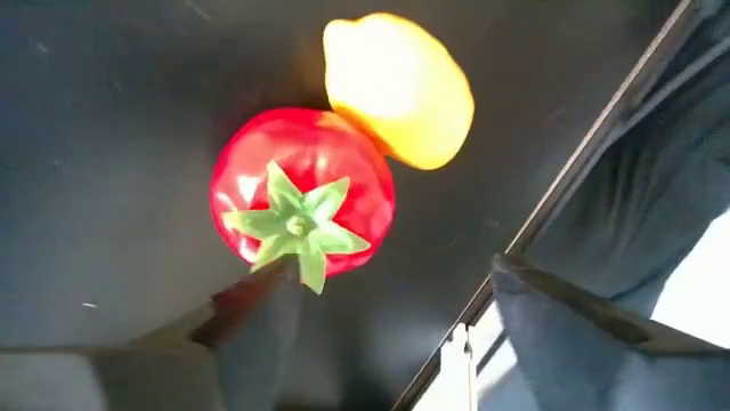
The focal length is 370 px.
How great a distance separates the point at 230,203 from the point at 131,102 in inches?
2.56

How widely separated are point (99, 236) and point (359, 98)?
13.4cm

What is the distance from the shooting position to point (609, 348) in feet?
0.198

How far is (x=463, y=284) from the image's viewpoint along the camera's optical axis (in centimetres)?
28.8

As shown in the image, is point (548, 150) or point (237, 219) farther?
point (548, 150)

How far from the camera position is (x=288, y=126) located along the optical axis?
0.136m

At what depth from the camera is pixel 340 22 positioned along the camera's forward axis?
164 mm

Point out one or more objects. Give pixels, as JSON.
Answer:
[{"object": "lemon", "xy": [398, 85]}, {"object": "tomato", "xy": [301, 187]}]

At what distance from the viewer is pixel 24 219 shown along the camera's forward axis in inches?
5.97

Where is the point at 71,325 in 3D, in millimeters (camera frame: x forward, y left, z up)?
(179, 145, -58)

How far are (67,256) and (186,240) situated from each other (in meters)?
0.049

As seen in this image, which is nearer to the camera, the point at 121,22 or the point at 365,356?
the point at 121,22

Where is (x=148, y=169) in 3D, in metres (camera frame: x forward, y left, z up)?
(0.162, 0.096, 0.017)

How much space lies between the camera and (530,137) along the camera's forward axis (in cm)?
24.6

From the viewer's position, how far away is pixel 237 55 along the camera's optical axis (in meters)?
0.156

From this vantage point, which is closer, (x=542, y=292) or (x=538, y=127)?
(x=542, y=292)

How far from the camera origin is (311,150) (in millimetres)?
131

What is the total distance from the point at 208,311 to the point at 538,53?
228 mm
